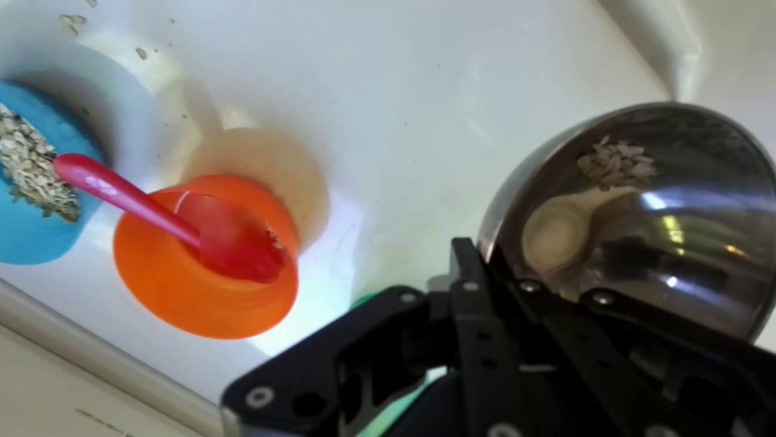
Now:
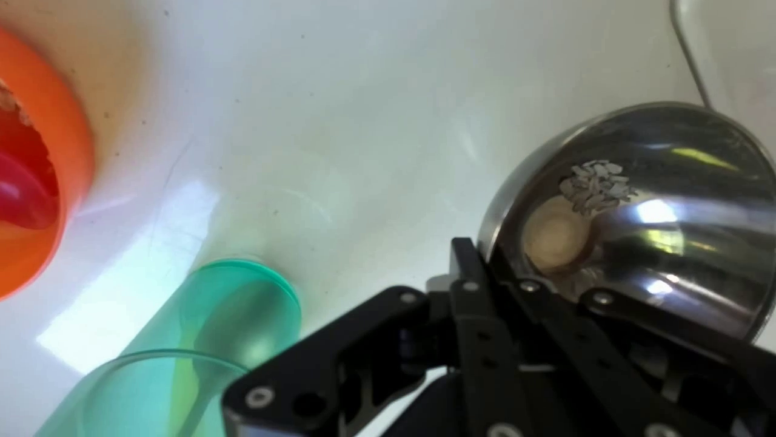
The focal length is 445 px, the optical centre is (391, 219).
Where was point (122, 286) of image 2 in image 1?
[311, 312]
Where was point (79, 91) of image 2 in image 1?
[284, 208]
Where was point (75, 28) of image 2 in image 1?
[281, 176]
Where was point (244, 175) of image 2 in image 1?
[381, 244]
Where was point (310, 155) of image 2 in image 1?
[422, 229]
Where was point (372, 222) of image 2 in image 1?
hidden
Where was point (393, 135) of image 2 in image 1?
[476, 212]
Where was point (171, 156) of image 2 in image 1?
[337, 238]
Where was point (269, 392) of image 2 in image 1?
on the gripper
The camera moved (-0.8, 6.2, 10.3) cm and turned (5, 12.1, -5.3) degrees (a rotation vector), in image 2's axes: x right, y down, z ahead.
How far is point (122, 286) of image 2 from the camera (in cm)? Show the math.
Same point in image 1: (311, 312)
Lens distortion: small
With the camera's turn undone = (311, 312) rotated by (-5, -12.1, 5.3) degrees = (194, 348)
Disparity in x = 194 - 122 = 72 px
Pixels from centre = 194 - 391 = -197 px
Depth = (focal length * move right - pixels from centre * move ahead) / disparity = (445 * (-0.8) - (-197) * 10.3) / 72 = (-356 - (-2029.1)) / 72 = 1673.1 / 72 = 23.2 cm
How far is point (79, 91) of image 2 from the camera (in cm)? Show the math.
Same point in image 1: (284, 208)
Lens distortion: small
With the camera's turn undone = (284, 208) rotated by (-5, -12.1, 5.3) degrees = (177, 232)
Disparity in y = 232 - 91 = 141 px
Pixels from centre = 232 - 219 = 13 px
Depth = (focal length * move down - pixels from centre * move ahead) / disparity = (445 * 6.2 - 13 * 10.3) / 141 = (2759 - 133.9) / 141 = 2625.1 / 141 = 18.6 cm
